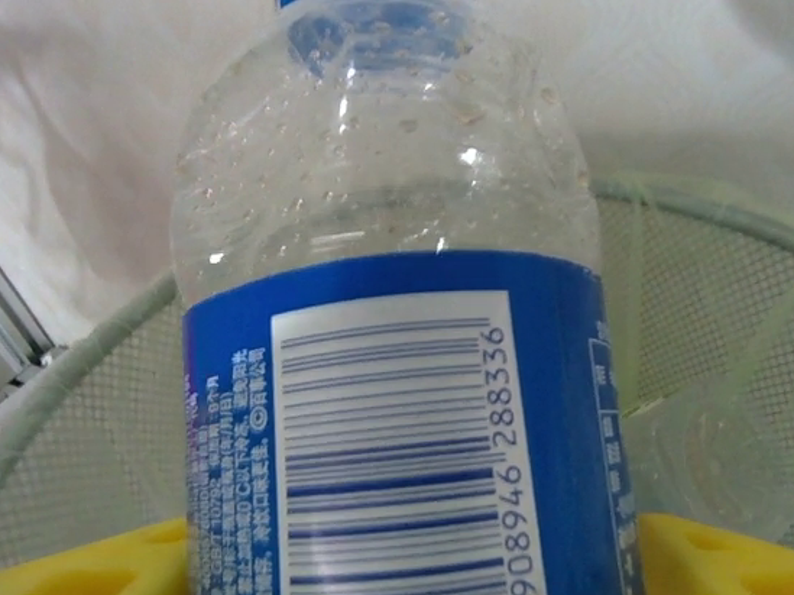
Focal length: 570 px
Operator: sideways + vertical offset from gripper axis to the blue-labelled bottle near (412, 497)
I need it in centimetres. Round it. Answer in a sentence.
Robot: Translate 0 cm left and 3 cm up.
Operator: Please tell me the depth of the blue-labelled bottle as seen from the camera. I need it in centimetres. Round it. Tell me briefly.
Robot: Around 6 cm.
